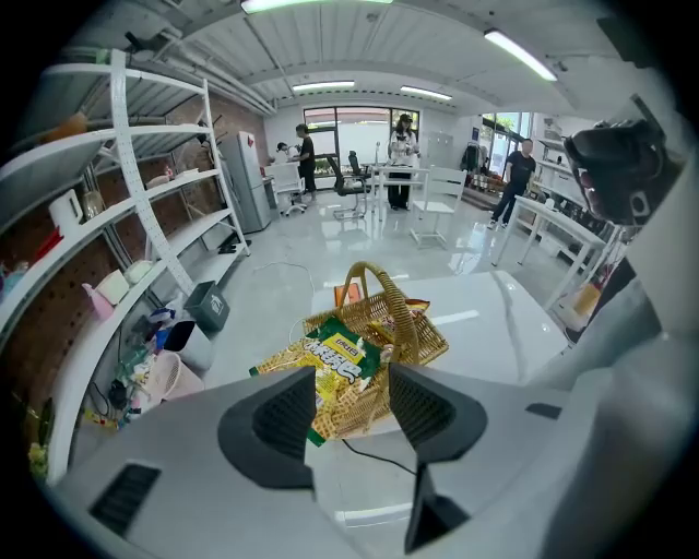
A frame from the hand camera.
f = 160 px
(1) What distance separates point 488,173 from the camera? [meters] Just the number.
Solution: 3.92
(2) Report the depth value at point 487,174. [meters] Just the number.
Solution: 3.94
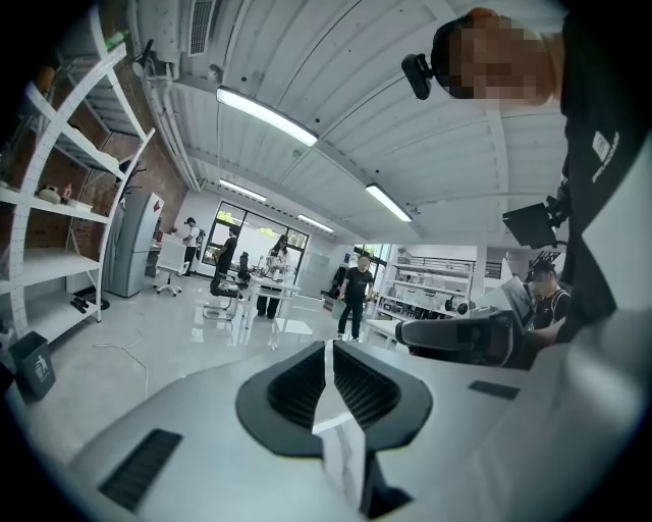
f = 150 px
(3) What distance separates point 324,206 from the camera? [meters] Just the number.
Solution: 3.83
(4) Report the depth value at point 365,326. [meters] Just the number.
Solution: 3.89
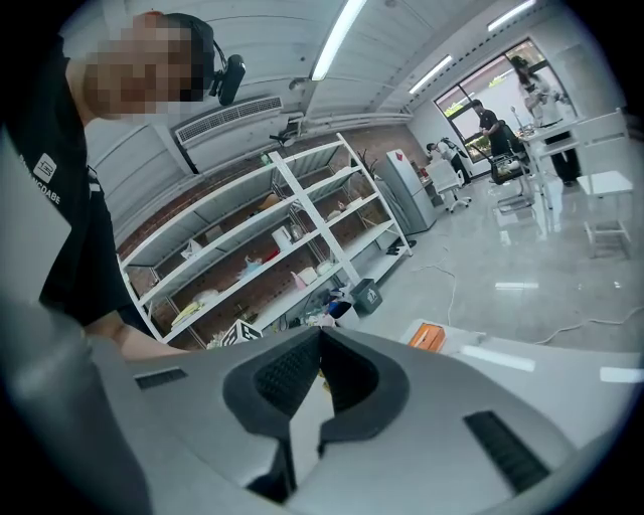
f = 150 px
(5) What distance separates point 243,248 from the camera? [meters] Just the number.
Solution: 1.81
(6) Report the depth value at point 323,117. [meters] Just the number.
Solution: 2.28
